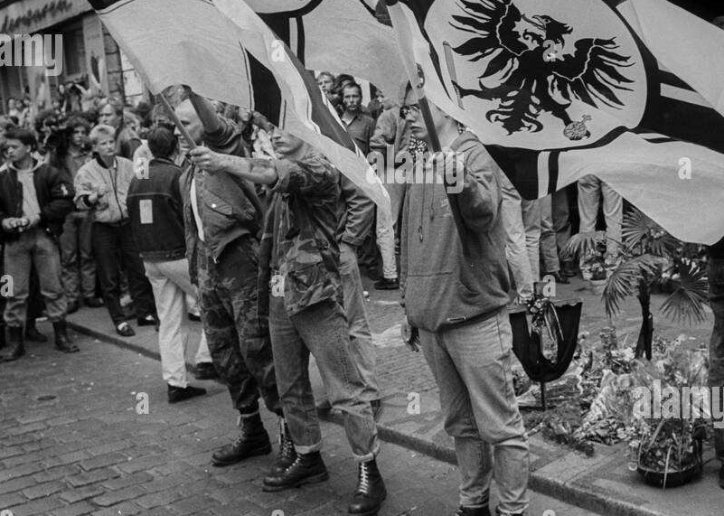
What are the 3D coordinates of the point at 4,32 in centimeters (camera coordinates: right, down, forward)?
(-1022, -647, 2612)

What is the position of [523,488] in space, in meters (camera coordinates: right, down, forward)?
(0.73, 1.04, 4.08)

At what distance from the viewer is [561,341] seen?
5385 millimetres

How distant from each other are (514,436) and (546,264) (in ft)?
19.4

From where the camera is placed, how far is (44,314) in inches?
406

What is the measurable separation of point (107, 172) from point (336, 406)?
6144 millimetres

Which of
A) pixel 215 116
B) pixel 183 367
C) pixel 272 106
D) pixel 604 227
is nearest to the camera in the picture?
pixel 272 106

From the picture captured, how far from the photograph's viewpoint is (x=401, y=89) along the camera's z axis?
3889 millimetres

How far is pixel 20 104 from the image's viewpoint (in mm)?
21129

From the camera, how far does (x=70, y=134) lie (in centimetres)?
1070

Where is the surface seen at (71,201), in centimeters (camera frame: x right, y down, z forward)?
(-313, -61, 991)

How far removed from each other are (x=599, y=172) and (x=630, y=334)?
14.0 ft

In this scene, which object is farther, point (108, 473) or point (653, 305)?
point (653, 305)

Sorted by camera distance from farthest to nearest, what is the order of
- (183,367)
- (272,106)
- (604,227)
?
(604,227) > (183,367) > (272,106)

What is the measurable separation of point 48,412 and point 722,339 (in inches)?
207

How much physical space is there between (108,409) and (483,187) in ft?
15.0

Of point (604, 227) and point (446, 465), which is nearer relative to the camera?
point (446, 465)

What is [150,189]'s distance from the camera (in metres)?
7.35

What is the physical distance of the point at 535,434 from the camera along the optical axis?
541 cm

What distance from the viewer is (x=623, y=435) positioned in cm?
513

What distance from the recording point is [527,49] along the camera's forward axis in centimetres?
331

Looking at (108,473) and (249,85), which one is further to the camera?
(108,473)

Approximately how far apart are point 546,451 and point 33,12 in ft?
74.7
